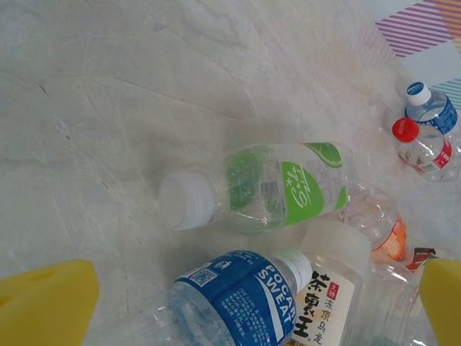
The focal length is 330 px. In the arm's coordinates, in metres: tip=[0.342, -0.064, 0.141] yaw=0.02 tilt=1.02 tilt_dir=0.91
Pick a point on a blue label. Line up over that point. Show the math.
Blue label: pixel (248, 292)
Where the gripper would land: (97, 260)
Error right in the image ≈ 0.061 m
Error up in the image ≈ -0.016 m
Image right, in the arm's axes = (cos(yaw), sin(yaw)) = (cos(0.02), sin(0.02)) = (1.000, 0.020)
Image up, in the arm's axes = (-sin(yaw), cos(yaw)) = (-0.020, 1.000)
Move = error right × image right + error up × image up = 0.061 × (1.000, 0.020) + (-0.016) × (-0.020, 1.000) = (0.061, -0.015) m
Goal = tip + move = (0.342, -0.064) + (0.061, -0.015) = (0.403, -0.079) m
Length of the move = √(0.061² + (-0.015)²) = 0.063 m
Lined up to begin with (within 0.02 m)? 0.063 ≥ 0.02, so no
